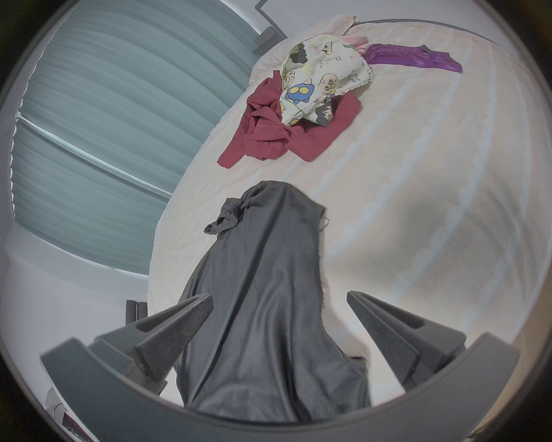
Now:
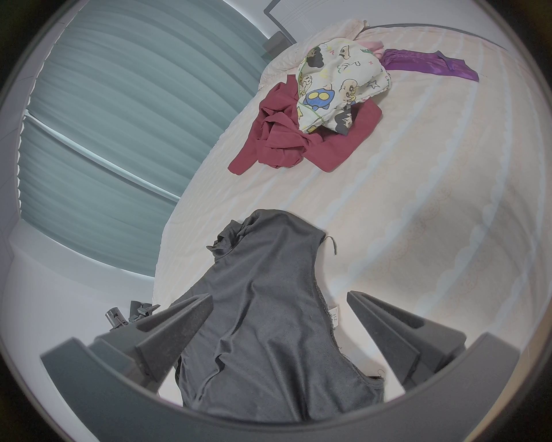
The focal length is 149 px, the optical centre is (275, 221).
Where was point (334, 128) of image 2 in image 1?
[314, 120]
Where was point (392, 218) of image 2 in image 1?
[367, 201]
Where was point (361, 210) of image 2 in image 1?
[339, 195]
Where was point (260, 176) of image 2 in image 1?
[247, 168]
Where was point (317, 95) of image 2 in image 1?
[298, 89]
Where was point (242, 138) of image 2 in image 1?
[231, 133]
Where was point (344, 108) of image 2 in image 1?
[324, 101]
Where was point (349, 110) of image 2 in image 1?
[329, 103]
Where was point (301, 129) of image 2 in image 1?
[283, 121]
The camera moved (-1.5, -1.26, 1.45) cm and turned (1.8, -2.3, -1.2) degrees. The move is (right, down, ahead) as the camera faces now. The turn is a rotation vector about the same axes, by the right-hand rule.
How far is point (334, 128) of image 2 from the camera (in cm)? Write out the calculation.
Same point in image 1: (314, 120)
Lens distortion: too large to triangulate
Depth: about 20.5 cm
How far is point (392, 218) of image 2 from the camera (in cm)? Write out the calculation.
Same point in image 1: (367, 201)
Lens distortion: too large to triangulate
Depth: about 14.0 cm
